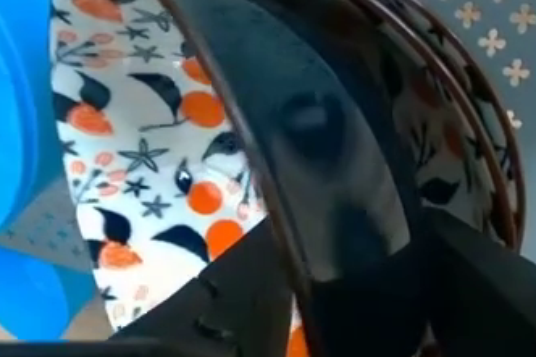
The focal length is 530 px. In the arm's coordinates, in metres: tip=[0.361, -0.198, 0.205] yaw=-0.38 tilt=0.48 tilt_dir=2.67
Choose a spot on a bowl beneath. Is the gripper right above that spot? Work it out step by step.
Bowl beneath: at (464, 125)
Going straight down, the gripper lands at: (509, 68)
Gap right in the picture ≈ 0.016 m (measured parallel to the ground, though from here the point appears left of the landing spot)
Gap up in the picture ≈ 0.020 m (measured parallel to the ground, though from here the point appears below the landing spot)
Picture right, in the arm's axes = (cos(yaw), sin(yaw)) = (cos(-0.38), sin(-0.38)) = (0.929, -0.371)
Picture up, in the arm's axes = (-sin(yaw), cos(yaw)) = (0.371, 0.929)
Move = gap right × picture right + gap up × picture up = 0.016 × (0.929, -0.371) + 0.020 × (0.371, 0.929) = (0.022, 0.013) m
Target = tip + move = (0.361, -0.198) + (0.022, 0.013) = (0.383, -0.185) m
Distance to move = √(0.022² + 0.013²) = 0.026 m
Lined up (within 0.02 m)? 0.026 ≥ 0.02, so no
